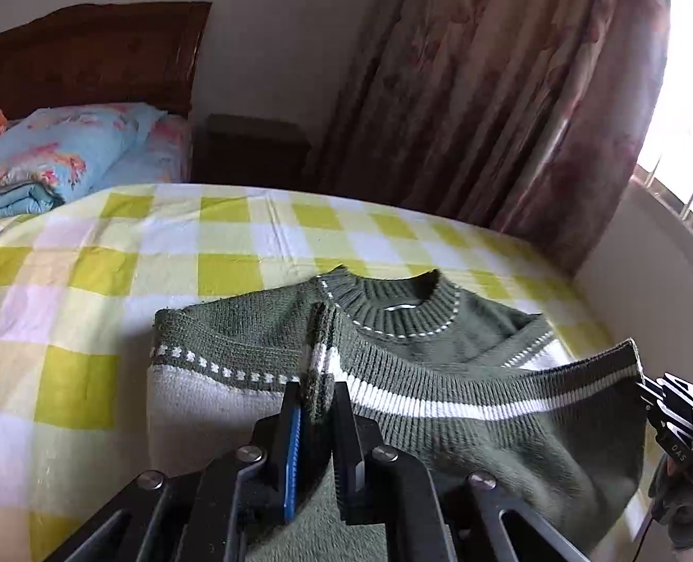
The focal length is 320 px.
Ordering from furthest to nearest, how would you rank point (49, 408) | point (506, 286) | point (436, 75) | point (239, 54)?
point (239, 54) > point (436, 75) > point (506, 286) > point (49, 408)

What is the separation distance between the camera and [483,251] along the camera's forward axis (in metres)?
0.50

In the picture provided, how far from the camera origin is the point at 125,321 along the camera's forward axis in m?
0.19

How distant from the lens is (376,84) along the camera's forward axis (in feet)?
3.87

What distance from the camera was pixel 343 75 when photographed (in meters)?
1.46

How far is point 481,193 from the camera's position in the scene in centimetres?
69.7

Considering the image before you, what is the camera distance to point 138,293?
0.693 ft

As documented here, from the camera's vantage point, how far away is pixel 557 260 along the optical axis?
632mm

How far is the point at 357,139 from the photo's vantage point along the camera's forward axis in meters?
1.32

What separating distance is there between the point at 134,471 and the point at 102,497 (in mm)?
26

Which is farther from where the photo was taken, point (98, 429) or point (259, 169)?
point (259, 169)

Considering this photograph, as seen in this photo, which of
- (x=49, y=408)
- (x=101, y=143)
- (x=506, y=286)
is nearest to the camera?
(x=49, y=408)

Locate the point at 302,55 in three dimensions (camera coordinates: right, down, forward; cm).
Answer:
(-18.9, -115.2, 133.2)

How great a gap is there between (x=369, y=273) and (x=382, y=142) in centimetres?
97.7

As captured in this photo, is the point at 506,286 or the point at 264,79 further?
the point at 264,79

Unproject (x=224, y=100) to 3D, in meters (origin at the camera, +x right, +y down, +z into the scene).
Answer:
(-0.595, -0.938, 1.372)

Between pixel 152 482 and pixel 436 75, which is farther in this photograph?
pixel 436 75

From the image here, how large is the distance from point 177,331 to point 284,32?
1.66 meters

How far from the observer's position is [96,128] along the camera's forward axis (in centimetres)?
60.6

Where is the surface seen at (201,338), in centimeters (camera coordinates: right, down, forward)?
(-8.7, 3.4, 17.8)

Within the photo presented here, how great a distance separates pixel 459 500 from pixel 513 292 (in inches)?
16.77

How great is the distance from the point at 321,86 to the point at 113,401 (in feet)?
5.67

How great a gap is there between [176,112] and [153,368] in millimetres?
1533
